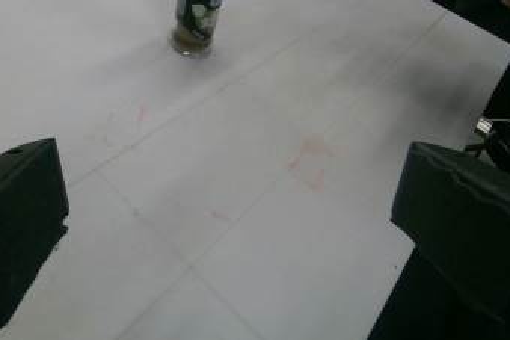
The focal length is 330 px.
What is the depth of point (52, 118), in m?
0.236
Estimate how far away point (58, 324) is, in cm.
17.0
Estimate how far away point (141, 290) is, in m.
0.188
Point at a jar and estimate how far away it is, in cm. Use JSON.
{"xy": [195, 26], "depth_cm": 28.3}
